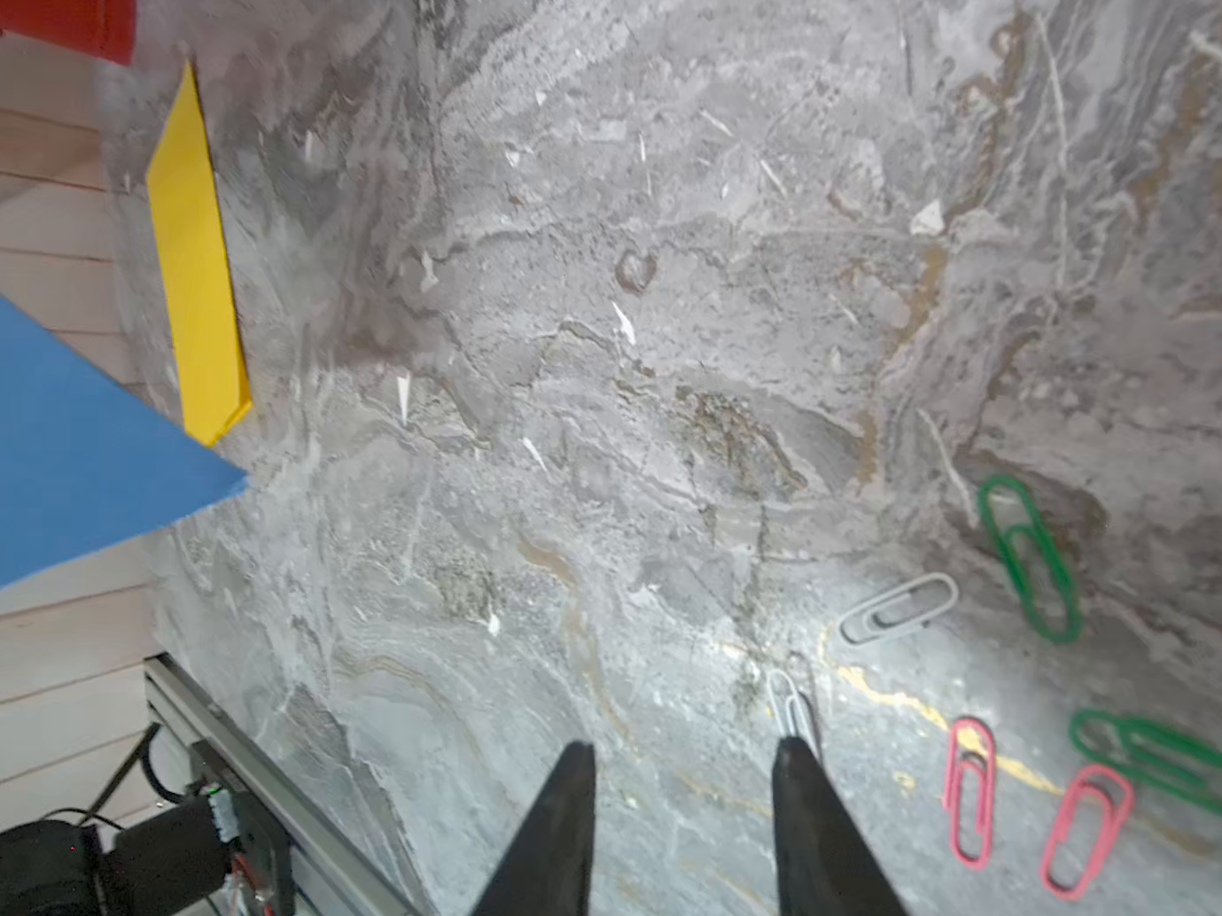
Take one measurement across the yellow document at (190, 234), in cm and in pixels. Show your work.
True span ≈ 21.6 cm
Endpoints: (171, 110), (221, 436)
Apparent span = √((221 - 171)² + (436 - 110)²) = 330 px
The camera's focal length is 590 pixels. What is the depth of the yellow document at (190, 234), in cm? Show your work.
Distance = focal length × true span / apparent span = 590 × 21.6 / 330 = 38.6 cm
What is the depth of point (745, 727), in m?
0.150
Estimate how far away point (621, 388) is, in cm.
16.8
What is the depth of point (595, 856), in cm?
19.1
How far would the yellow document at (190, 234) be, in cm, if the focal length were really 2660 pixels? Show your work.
Distance = focal length × true span / apparent span = 2660 × 21.6 / 330 = 174.1 cm
